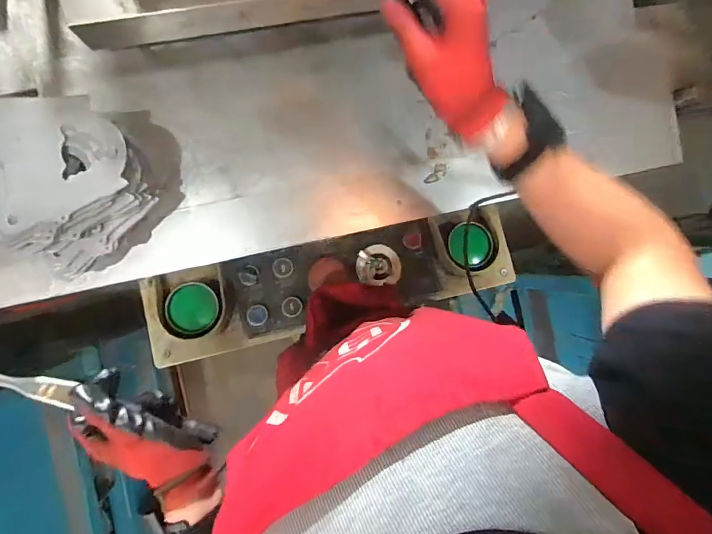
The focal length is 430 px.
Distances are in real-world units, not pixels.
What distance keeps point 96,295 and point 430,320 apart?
3.870 ft

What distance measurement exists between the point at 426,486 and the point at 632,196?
29.2 cm

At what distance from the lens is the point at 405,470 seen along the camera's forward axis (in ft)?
0.74

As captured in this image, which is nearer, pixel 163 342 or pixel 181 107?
pixel 181 107

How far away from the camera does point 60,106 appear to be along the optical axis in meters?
0.42

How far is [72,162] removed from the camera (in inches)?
16.85

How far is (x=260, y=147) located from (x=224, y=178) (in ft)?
0.20

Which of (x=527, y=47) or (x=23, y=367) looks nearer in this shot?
(x=527, y=47)

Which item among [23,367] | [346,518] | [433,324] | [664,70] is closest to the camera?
[346,518]

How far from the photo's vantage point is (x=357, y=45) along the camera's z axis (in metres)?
0.57

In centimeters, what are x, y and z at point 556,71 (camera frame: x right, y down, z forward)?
(28.8, -28.0, 59.9)

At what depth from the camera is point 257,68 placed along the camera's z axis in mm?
559

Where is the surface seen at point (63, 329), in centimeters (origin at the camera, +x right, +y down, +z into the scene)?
(-78.4, 16.8, 117.4)

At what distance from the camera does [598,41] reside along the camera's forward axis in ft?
2.07

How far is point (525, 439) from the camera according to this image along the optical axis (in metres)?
0.21

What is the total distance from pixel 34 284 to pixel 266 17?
41.2 cm

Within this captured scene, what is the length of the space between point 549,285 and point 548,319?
0.07 meters

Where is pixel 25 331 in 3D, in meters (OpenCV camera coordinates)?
(-0.840, 0.165, 1.118)

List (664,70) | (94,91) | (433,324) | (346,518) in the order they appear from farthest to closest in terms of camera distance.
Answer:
1. (664,70)
2. (94,91)
3. (433,324)
4. (346,518)

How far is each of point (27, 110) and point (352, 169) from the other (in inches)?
13.67

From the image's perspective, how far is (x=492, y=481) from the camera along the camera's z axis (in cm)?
20.5

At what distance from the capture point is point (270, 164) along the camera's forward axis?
0.57 m

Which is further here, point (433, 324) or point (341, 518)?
point (433, 324)
